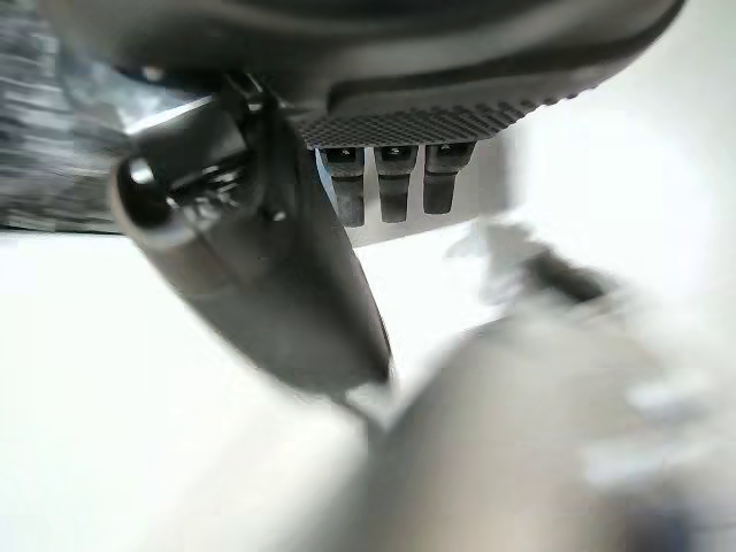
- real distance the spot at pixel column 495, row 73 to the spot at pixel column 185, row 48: 4.3 cm.
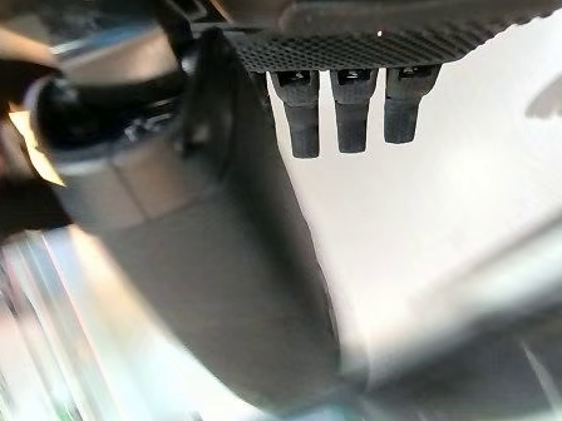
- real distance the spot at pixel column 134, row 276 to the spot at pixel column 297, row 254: 3.1 cm.
